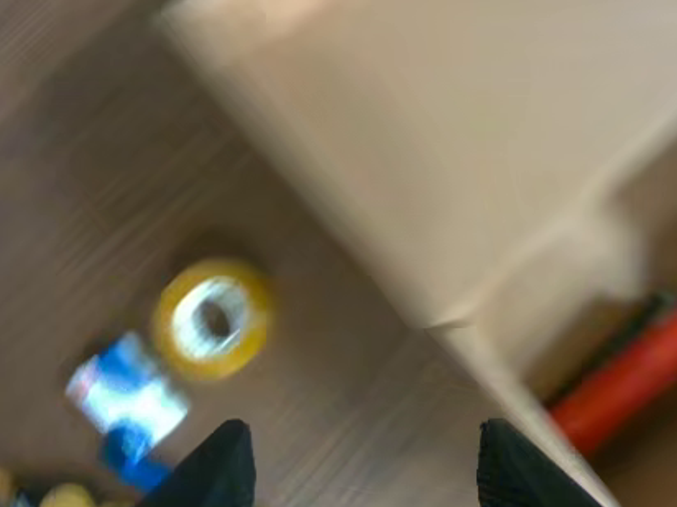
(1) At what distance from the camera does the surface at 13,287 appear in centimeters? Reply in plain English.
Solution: About 29.1 cm from the camera.
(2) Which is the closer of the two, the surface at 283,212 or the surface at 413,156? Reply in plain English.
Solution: The surface at 413,156 is the nearer one.
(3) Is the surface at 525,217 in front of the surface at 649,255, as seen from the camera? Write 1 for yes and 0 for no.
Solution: 1
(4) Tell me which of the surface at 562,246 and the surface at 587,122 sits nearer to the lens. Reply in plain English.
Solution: The surface at 587,122 sits closer.
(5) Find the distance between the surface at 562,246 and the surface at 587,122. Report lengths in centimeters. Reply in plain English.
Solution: Straight line: 11.0 cm.
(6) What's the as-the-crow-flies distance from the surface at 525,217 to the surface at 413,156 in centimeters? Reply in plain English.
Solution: Somewhere around 4.7 cm.
